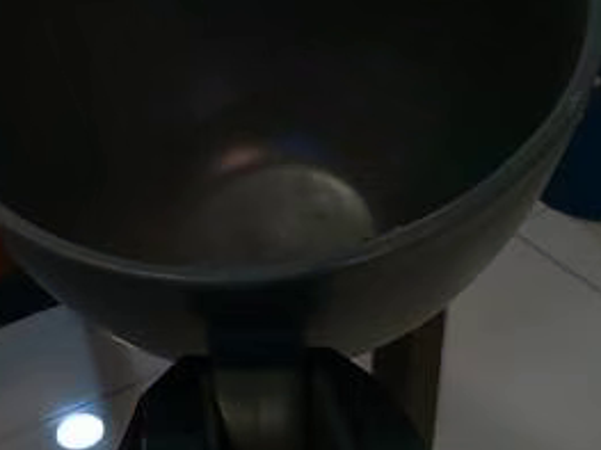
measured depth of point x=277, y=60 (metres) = 0.158
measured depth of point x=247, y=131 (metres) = 0.163
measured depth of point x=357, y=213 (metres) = 0.155
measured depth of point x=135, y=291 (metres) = 0.096
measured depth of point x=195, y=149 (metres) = 0.160
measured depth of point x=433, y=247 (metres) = 0.096
